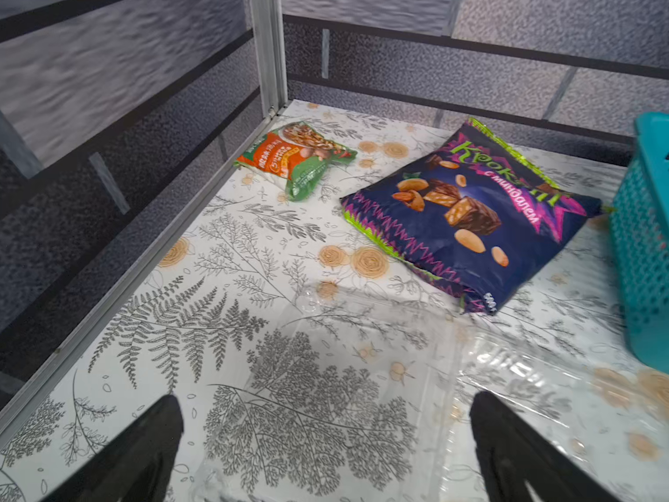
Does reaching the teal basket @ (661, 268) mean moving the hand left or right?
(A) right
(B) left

A

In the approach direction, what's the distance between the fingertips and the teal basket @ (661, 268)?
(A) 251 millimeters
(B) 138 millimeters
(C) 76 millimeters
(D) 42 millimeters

B

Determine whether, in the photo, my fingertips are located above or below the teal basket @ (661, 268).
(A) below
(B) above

A

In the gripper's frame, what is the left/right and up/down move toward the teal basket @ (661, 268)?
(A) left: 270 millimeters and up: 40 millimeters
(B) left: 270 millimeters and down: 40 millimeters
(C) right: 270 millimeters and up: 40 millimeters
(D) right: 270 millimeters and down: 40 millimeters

D

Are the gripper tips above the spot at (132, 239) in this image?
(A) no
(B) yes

A

